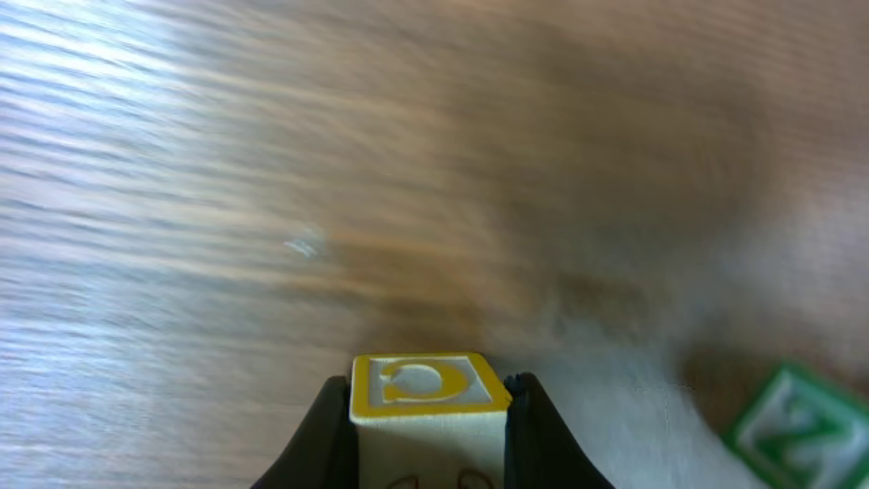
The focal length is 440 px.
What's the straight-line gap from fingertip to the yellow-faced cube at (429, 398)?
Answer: 1.8 centimeters
